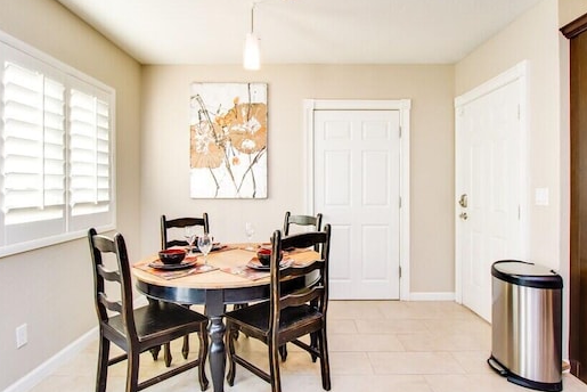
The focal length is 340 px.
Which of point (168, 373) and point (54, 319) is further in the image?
point (54, 319)

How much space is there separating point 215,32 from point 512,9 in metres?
2.24

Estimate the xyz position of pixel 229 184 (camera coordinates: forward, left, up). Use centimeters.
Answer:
(351, 66, 13)

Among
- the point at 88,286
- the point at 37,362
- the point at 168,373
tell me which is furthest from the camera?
the point at 88,286

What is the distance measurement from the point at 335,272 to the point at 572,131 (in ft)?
7.59

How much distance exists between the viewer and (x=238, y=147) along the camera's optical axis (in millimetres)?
3499

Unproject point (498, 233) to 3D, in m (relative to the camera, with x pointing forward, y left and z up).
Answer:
(2.82, -1.72, -0.31)

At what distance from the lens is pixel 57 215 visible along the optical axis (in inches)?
91.2

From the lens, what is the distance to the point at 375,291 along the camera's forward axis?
358 cm

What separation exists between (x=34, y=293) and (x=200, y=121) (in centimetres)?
205

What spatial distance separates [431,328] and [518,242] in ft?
3.24

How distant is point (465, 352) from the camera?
2.45 metres

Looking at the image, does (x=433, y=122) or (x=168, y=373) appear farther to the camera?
(x=433, y=122)

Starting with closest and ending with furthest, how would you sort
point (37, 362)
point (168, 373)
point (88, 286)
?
point (168, 373) → point (37, 362) → point (88, 286)

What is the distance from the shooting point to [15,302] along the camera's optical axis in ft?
6.56

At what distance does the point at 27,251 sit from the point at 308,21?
2448mm

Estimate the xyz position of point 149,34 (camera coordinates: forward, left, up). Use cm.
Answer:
(283, 120, 135)

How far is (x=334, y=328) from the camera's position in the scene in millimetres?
2877

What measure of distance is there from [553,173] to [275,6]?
86.4 inches

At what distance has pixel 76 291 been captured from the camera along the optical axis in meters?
2.54

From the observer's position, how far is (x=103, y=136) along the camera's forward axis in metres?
2.87

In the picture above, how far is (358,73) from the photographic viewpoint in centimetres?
351

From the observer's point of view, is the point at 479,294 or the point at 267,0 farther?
the point at 479,294
